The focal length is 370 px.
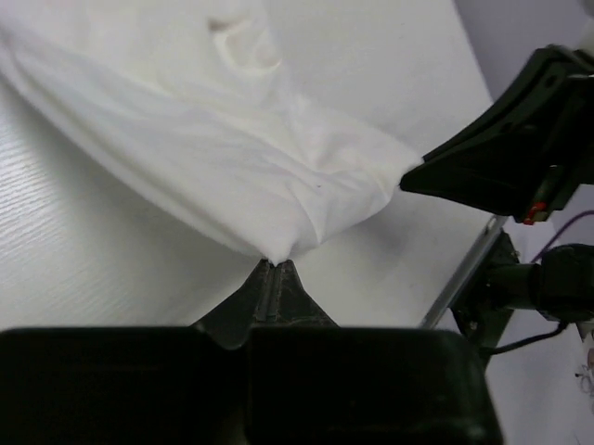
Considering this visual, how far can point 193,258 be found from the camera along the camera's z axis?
265mm

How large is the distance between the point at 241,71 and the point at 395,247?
9.65 inches

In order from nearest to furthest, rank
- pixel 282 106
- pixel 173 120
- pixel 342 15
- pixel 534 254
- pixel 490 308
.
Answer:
pixel 173 120 → pixel 282 106 → pixel 342 15 → pixel 490 308 → pixel 534 254

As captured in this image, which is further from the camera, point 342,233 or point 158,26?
point 342,233

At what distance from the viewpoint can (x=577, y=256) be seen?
1.371ft

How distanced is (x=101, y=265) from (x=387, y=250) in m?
0.282

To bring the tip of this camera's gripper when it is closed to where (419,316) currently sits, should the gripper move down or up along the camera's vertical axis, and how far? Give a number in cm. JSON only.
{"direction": "down", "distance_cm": 8.8}

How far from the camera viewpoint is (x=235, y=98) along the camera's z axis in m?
0.280

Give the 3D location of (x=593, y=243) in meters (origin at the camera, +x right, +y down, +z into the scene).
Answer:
(0.573, 0.033, 0.680)

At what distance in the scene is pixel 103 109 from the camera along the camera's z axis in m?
0.222

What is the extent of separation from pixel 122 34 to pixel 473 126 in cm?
25.1

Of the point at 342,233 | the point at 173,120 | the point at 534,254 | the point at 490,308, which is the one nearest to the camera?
the point at 173,120

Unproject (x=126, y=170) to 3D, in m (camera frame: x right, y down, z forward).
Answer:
(-0.102, -0.035, 0.226)

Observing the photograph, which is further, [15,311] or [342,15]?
[342,15]

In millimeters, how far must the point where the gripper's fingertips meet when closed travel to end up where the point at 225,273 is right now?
138

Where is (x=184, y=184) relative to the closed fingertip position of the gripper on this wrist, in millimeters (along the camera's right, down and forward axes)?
(-58, -41, 67)

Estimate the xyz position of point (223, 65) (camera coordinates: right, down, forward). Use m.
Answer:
(-0.052, -0.126, 0.283)

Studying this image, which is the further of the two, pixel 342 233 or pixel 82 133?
pixel 342 233

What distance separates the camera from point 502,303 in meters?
0.496

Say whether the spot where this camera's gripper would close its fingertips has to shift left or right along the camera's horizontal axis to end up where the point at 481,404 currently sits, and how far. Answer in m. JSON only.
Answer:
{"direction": "right", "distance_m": 0.021}

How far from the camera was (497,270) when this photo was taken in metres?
0.505

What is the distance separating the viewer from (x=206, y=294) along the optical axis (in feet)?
0.879

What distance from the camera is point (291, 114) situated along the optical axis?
0.312 meters

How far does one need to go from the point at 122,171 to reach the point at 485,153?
0.238 m

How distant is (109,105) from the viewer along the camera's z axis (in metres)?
0.226

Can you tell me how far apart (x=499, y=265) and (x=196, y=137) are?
467mm

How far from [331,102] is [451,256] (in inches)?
10.15
